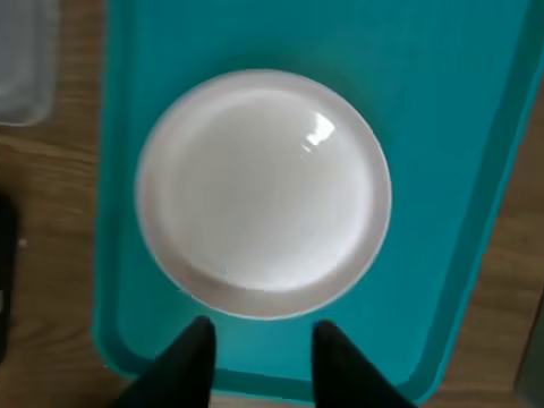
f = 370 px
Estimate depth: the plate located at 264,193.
It's roughly 288 millimetres from the lens.
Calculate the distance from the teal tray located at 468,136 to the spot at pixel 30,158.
Around 342 millimetres, point to point.
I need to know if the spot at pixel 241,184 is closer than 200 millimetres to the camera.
No
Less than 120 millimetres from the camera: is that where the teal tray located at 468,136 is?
No
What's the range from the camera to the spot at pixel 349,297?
318 millimetres or so.
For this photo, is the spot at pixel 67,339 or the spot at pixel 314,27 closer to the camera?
That's the spot at pixel 314,27.
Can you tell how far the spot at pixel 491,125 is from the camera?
About 282 millimetres from the camera.
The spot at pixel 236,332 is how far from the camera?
The camera is 324 millimetres from the spot at pixel 236,332.
